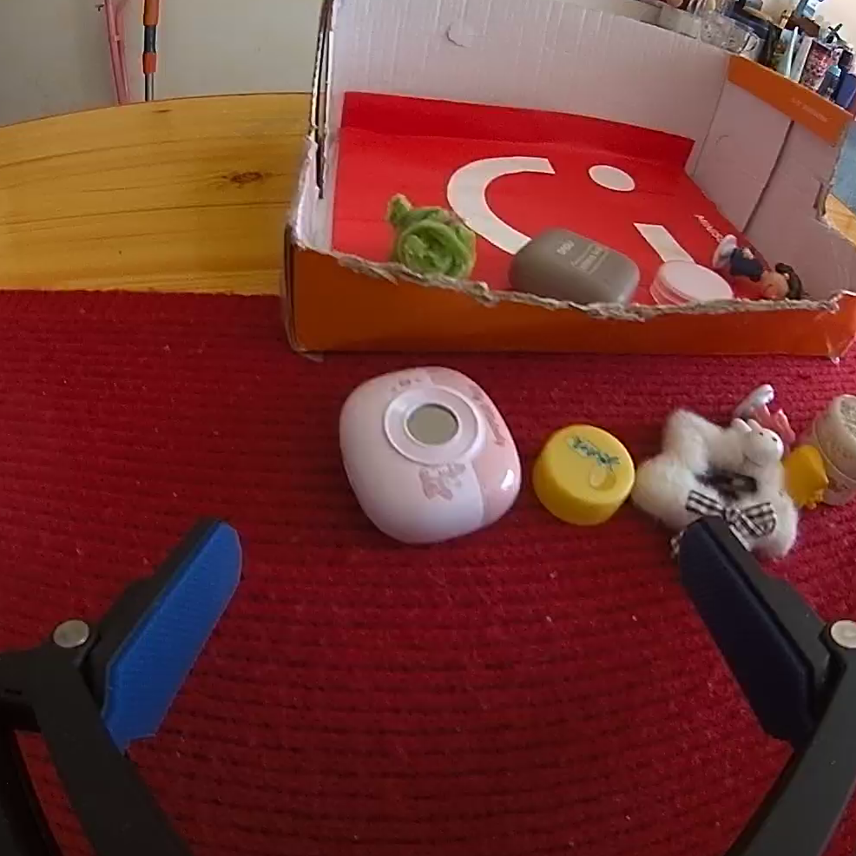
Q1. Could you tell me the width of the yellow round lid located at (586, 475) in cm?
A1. 3.0

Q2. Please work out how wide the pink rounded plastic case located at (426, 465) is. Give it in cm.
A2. 4.5

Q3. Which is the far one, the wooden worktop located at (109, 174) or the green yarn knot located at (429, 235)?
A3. wooden worktop

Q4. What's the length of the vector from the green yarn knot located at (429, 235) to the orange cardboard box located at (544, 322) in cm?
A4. 5.2

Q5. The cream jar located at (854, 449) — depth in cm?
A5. 15.5

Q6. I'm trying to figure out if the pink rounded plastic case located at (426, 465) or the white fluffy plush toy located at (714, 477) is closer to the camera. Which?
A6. pink rounded plastic case

